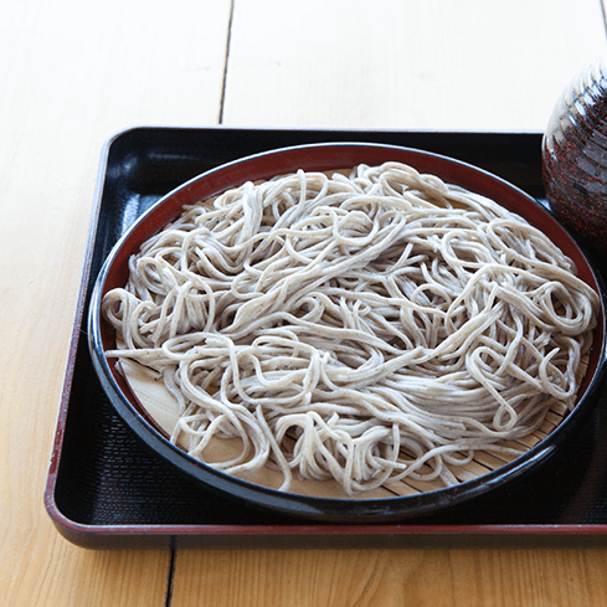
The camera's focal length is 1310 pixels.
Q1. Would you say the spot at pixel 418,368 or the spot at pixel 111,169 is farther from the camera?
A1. the spot at pixel 111,169

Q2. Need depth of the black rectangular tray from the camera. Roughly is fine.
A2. approximately 54 cm

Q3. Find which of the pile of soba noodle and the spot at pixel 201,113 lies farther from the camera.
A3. the spot at pixel 201,113

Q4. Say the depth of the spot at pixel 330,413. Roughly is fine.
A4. approximately 55 cm

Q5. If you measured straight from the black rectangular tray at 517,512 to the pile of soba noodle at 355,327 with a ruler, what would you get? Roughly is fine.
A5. approximately 11 cm

